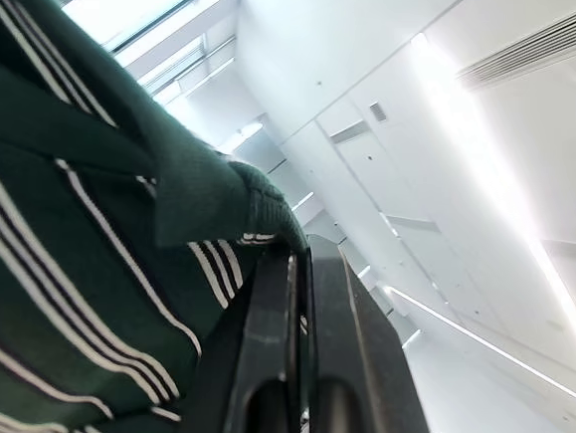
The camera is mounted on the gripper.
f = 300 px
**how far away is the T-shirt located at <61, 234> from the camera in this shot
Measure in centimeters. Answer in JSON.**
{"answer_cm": 8.1}

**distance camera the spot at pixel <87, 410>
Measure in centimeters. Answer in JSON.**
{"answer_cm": 9.6}

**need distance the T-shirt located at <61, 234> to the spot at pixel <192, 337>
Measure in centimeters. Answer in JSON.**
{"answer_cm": 5.1}

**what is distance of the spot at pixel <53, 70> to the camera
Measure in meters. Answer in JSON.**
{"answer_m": 0.075}

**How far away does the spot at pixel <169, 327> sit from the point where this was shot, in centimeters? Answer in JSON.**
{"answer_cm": 9.9}

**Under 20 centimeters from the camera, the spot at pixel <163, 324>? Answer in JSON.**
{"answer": true}

